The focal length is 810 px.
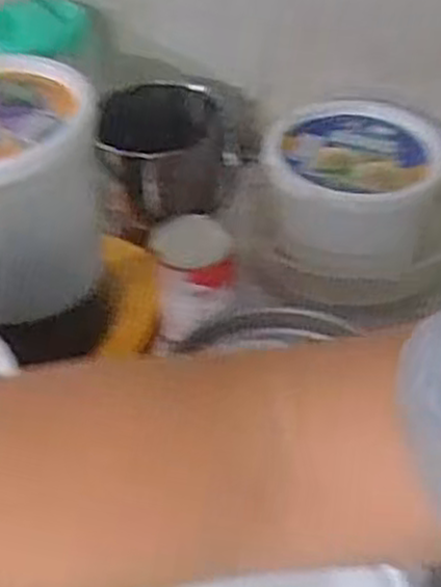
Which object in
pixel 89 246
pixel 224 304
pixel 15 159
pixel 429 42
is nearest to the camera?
pixel 15 159

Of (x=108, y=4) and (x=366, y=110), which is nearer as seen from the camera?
(x=366, y=110)

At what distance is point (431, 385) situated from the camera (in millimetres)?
228

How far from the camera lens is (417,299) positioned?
0.842m

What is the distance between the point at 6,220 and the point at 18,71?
14.3 cm

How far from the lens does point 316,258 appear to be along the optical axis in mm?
811

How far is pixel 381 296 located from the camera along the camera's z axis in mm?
829

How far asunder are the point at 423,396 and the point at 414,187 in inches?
23.54

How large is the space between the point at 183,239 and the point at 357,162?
0.221 metres

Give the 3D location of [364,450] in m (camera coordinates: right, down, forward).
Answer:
(0.043, 0.047, 0.241)

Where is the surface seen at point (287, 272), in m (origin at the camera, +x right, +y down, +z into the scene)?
(0.066, -0.020, 0.807)

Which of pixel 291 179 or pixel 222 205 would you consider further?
pixel 222 205

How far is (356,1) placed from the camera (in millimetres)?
1062

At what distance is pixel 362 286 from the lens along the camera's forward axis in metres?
0.821

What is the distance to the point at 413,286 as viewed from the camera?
0.834m

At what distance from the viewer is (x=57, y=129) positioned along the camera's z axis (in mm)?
638

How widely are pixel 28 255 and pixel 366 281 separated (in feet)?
1.108

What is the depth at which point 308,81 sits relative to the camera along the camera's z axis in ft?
3.684

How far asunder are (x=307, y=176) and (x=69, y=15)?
0.340 meters

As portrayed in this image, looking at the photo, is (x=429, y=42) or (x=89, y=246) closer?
(x=89, y=246)

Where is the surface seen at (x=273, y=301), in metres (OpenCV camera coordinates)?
(0.052, 0.009, 0.815)

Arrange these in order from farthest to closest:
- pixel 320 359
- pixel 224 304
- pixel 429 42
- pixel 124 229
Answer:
pixel 429 42 → pixel 124 229 → pixel 224 304 → pixel 320 359
